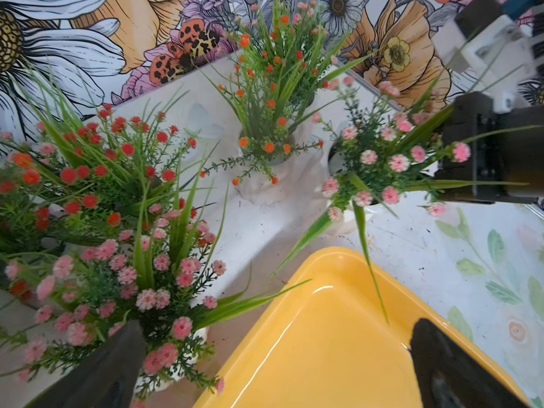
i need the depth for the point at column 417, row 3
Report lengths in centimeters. 46.1 centimeters
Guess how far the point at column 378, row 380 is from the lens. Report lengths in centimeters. 31.1 centimeters
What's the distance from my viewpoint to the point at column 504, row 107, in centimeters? 17.5 centimeters
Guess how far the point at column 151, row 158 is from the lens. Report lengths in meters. 0.247 meters
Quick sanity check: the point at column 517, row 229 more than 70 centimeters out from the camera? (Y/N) N
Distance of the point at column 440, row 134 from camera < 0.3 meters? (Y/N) Y
